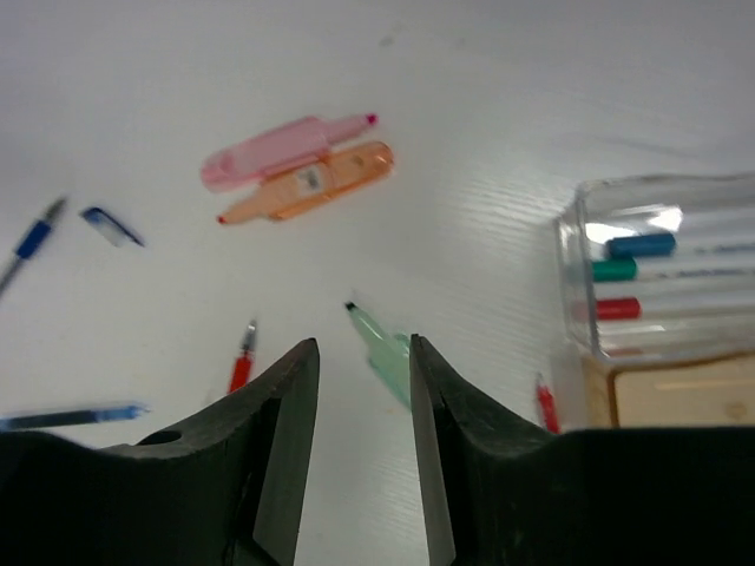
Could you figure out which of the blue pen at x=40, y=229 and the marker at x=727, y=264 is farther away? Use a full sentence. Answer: As for the blue pen at x=40, y=229 and the marker at x=727, y=264, the farther away is the blue pen.
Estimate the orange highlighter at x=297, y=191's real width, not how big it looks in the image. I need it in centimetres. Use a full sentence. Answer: The true width of the orange highlighter at x=297, y=191 is 2.5 centimetres.
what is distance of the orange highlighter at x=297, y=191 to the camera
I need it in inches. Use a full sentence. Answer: In camera coordinates, the orange highlighter at x=297, y=191 has a depth of 11.1 inches.
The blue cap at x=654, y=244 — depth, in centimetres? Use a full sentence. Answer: The camera is separated from the blue cap at x=654, y=244 by 25.1 centimetres.
